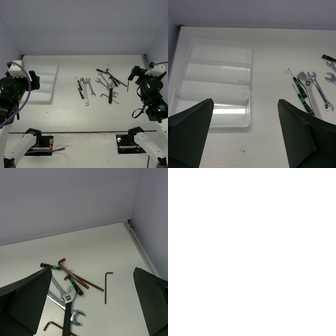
| approach-axis distance from the gripper tips to the green-black screwdriver near column 75, row 285 (millimetres) | 158 |
| fingers to the black-handled wrench near column 66, row 312 forward along the gripper's pointing direction (millimetres) | 67 |
| Euclidean distance to the long hex key near column 80, row 279 from fingertips (millimetres) | 396 |
| L/R offset from the fingertips to the black-handled wrench near column 66, row 312 (millimetres) | left: 84 |
| hand lateral shift for the green-black screwdriver near column 75, row 285 (millimetres) | left: 62 |
